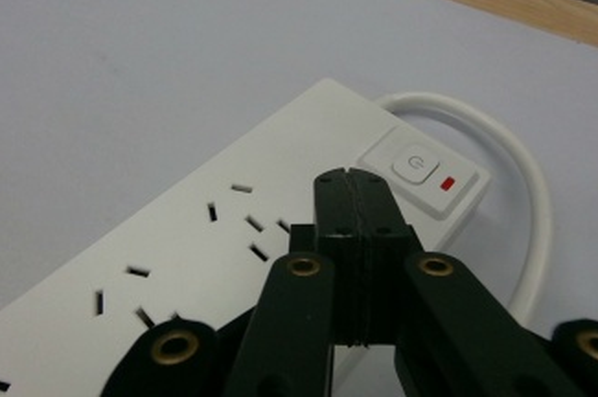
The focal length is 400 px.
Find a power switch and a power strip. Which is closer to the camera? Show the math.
Power switch: at (416, 162), depth: about 15.1 cm
Power strip: at (181, 263), depth: about 12.7 cm
Comparison: 12.7 < 15.1
Answer: power strip
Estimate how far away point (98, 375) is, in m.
0.107
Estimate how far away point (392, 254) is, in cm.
7.9
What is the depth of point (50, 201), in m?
0.170
